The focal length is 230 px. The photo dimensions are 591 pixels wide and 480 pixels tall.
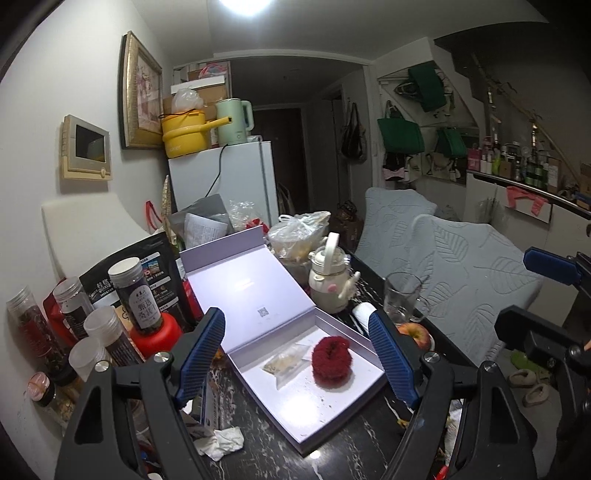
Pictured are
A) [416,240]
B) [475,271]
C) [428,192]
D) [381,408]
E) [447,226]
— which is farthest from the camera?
[428,192]

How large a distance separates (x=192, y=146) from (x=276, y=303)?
84.9cm

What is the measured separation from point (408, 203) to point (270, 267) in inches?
27.05

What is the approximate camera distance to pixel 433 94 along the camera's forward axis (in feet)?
5.04

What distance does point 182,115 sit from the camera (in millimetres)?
801

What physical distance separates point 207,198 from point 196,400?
0.54 m

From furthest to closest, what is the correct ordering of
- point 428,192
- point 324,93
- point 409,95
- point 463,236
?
point 324,93, point 428,192, point 409,95, point 463,236

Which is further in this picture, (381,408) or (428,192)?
(428,192)

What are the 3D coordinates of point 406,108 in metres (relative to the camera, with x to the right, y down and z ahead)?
(1.129, -1.416, 1.741)

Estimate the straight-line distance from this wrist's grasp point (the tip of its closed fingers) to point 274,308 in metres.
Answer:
0.36

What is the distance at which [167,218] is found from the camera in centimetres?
64.0

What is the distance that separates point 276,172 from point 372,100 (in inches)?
94.12

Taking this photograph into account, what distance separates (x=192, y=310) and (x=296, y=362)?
0.874 ft

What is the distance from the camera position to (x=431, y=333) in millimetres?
434

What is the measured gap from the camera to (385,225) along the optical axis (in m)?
0.98

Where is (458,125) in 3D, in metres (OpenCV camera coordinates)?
(1.699, -1.283, 1.609)

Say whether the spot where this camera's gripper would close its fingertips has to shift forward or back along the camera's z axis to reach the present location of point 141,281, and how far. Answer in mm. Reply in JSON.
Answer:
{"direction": "forward", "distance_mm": 151}

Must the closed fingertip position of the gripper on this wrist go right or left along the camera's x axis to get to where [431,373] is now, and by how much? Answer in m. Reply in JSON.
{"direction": "right", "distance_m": 0.050}

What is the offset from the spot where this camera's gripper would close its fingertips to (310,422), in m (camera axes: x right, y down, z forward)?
(0.027, 0.248, 0.162)

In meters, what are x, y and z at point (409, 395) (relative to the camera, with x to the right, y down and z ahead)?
(0.041, 0.052, 0.061)

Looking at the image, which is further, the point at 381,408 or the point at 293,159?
the point at 293,159

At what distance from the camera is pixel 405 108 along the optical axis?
1.74 metres

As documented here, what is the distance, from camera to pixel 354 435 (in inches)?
10.26

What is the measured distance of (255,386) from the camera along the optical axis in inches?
14.54

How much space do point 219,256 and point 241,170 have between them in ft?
2.11

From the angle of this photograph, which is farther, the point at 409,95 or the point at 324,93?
the point at 324,93

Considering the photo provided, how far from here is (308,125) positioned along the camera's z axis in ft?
11.56
